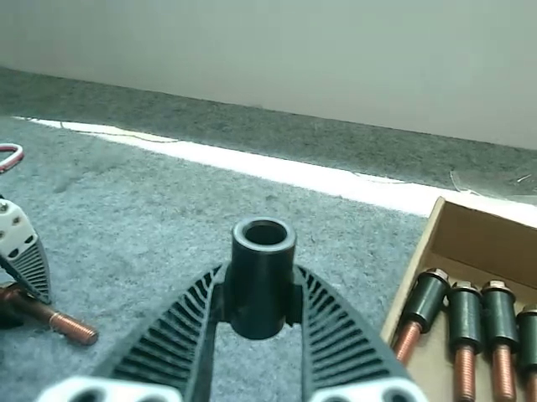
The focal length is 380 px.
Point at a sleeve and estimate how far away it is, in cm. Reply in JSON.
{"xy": [263, 252], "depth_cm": 10.8}
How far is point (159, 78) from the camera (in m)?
0.52
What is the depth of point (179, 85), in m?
0.52
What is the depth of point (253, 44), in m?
0.46
